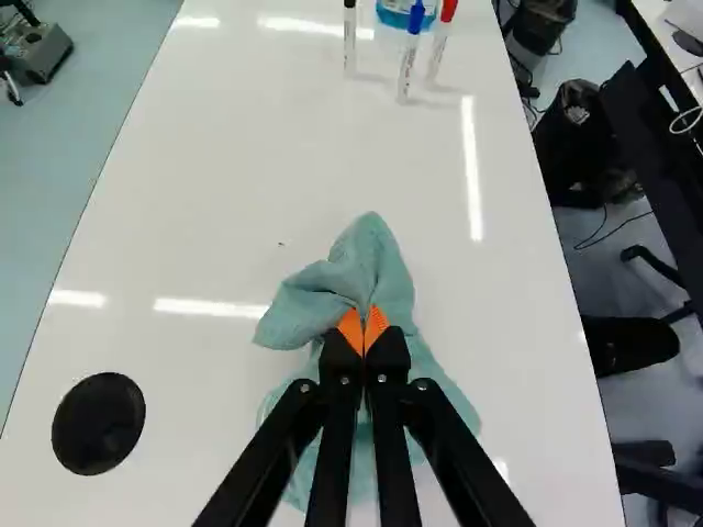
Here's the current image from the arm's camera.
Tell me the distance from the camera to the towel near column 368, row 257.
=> 0.206 metres
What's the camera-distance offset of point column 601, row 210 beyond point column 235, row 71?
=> 0.900 metres
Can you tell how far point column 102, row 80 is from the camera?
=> 1.404 metres
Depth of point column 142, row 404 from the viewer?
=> 0.248 metres
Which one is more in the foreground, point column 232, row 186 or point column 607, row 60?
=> point column 232, row 186
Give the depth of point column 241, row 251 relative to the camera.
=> 0.309 metres
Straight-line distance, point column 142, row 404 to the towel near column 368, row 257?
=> 0.261 metres
